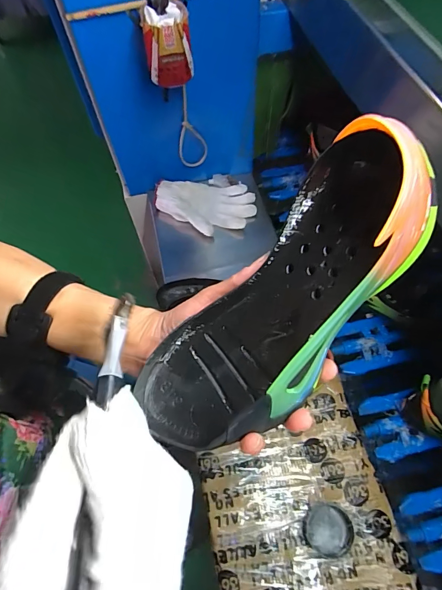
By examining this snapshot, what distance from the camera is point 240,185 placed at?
2.554 feet

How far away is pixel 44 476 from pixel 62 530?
0.025 meters

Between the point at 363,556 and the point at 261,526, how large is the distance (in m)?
0.135

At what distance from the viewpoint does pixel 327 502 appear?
1.601ft

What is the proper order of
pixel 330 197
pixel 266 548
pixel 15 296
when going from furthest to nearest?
pixel 266 548 → pixel 15 296 → pixel 330 197

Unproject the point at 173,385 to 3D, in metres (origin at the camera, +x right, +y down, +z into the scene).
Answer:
(-0.035, 0.067, 0.269)

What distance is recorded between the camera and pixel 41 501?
169 millimetres

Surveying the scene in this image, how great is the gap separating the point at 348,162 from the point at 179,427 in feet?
0.673

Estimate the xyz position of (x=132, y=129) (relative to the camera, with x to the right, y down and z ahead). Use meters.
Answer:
(-0.170, -0.317, 0.712)

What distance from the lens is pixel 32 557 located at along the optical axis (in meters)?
0.159

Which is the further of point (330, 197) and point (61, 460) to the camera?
point (330, 197)

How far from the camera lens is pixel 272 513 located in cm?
49.2

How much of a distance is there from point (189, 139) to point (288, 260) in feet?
1.837

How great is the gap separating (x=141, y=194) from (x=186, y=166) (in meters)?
0.118

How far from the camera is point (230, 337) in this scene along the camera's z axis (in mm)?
267

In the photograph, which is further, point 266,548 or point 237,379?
point 266,548

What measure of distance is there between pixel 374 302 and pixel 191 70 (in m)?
0.470

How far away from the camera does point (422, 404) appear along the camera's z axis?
1.680ft

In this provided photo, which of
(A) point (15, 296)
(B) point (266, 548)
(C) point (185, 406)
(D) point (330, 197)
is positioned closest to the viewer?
(D) point (330, 197)

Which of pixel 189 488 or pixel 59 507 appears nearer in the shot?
pixel 59 507

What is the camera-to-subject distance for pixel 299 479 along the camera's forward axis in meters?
0.512

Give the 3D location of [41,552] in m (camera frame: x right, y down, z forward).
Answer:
(-0.079, 0.113, 0.161)

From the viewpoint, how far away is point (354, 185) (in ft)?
0.729
